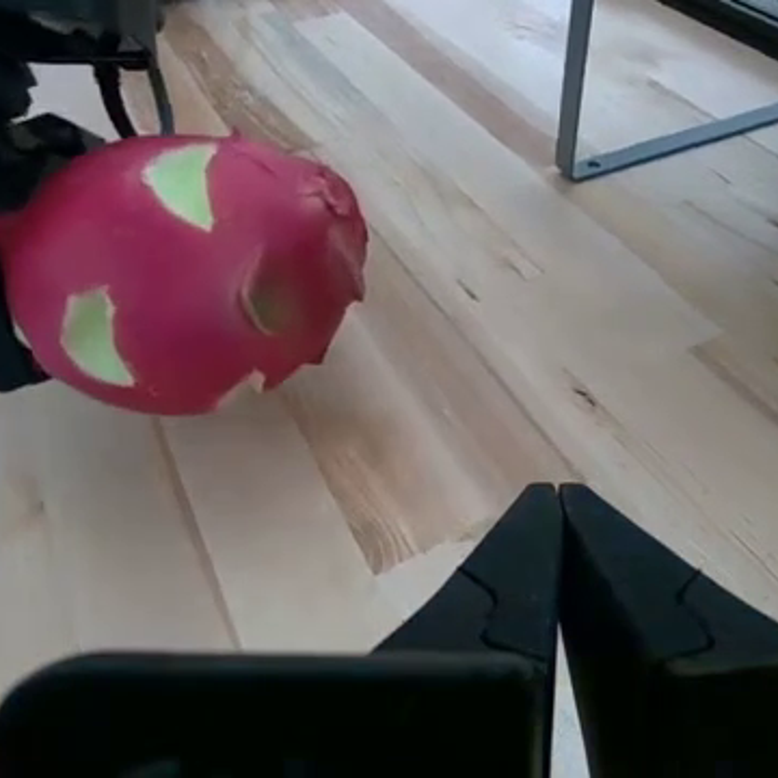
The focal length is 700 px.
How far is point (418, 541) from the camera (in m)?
0.23
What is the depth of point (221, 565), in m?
0.22
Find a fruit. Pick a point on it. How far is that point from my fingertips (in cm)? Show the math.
Where the fingertips would meet: at (560, 512), depth ~ 10.9 cm
Fruit: at (180, 249), depth ~ 17.7 cm
Forward = object depth - fingertip depth = 17.7 - 10.9 = 6.8 cm
Right of the fingertips ~ -9.0 cm
Down from the fingertips ~ -5.5 cm
Straight-line distance = sqrt(forward**2 + right**2 + down**2) = sqrt(6.8**2 + (-9.0)**2 + (-5.5)**2) = 12.5 cm
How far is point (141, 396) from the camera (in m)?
0.19
